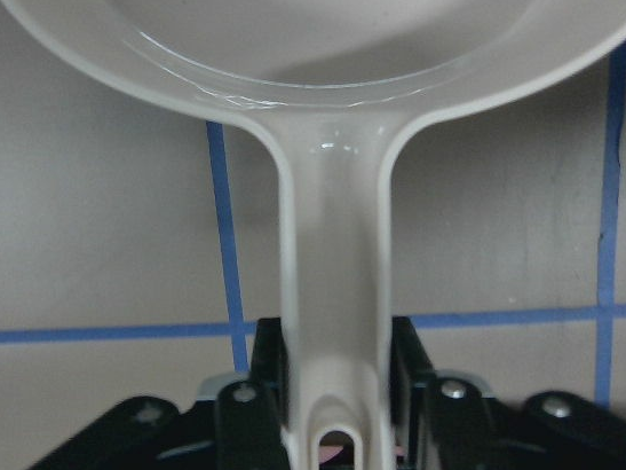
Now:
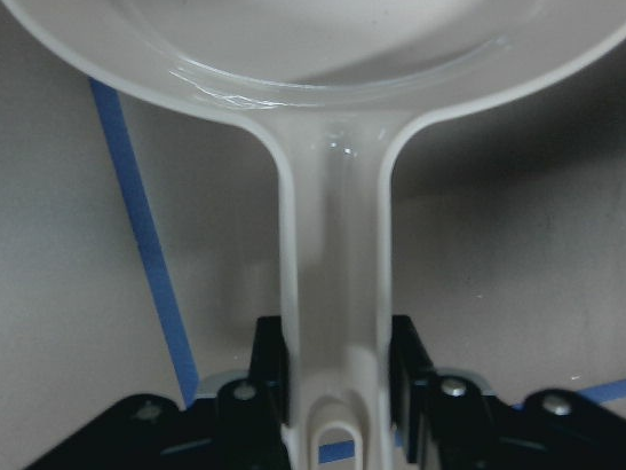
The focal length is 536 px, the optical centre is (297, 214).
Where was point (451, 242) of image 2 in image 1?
[430, 181]
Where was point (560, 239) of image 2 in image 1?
[512, 190]
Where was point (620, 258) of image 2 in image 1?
[558, 212]
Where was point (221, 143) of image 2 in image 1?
hidden
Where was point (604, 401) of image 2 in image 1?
[533, 323]
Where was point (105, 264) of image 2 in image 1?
[176, 162]
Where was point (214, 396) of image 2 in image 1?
on the gripper
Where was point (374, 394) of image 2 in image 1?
moved
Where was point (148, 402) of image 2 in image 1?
on the gripper
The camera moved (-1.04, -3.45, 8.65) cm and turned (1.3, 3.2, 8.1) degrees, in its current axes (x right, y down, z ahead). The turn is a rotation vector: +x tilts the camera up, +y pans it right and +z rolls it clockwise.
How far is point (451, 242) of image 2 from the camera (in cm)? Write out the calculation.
In image 1: (430, 181)
Lens distortion: small
With the camera's turn undone = (430, 181) rotated by (-1.3, -3.2, -8.1) degrees = (394, 177)
Shift in y = 177 - 242 = -65 px
Pixels from centre = 177 - 214 = -37 px
Depth = (focal length * move down - pixels from centre * move ahead) / shift = (536 * (-3.45) - (-37) * 8.65) / (-65) = (-1849.2 - (-320.05)) / (-65) = -1529.15 / (-65) = 23.5 cm
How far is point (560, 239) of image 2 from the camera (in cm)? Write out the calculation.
In image 1: (512, 190)
Lens distortion: small
With the camera's turn undone = (512, 190) rotated by (-1.3, -3.2, -8.1) degrees = (473, 175)
Shift in x = 473 - 560 = -87 px
Pixels from centre = 473 - 297 = 176 px
Depth = (focal length * move right - pixels from centre * move ahead) / shift = (536 * (-1.04) - 176 * 8.65) / (-87) = (-557.44 - 1522.4) / (-87) = -2079.84 / (-87) = 23.9 cm
